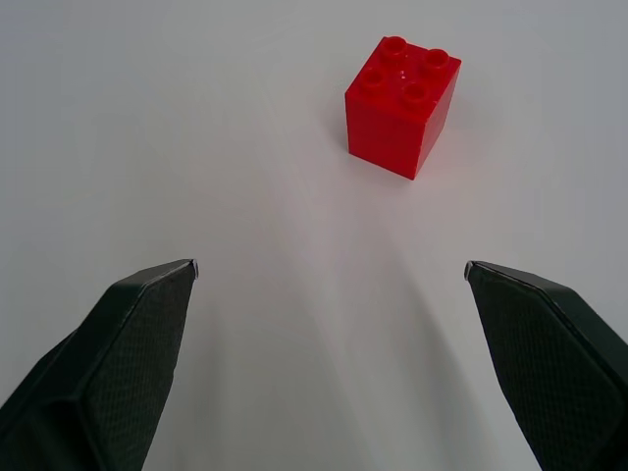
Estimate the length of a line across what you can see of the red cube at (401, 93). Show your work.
Actual span ~ 4.6 cm
Opposite edges: (371, 162), (422, 47)
Apparent span = sqrt((422 - 371)**2 + (162 - 47)**2) = 126 px
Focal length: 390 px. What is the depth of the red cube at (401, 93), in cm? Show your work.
Depth = focal length * actual span / apparent span = 390 * 4.6 / 126 = 14.2 cm
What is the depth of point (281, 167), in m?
0.17
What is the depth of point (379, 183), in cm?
15.8
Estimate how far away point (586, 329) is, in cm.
6.3
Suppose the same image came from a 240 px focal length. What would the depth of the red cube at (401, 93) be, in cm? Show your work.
Depth = focal length * actual span / apparent span = 240 * 4.6 / 126 = 8.8 cm
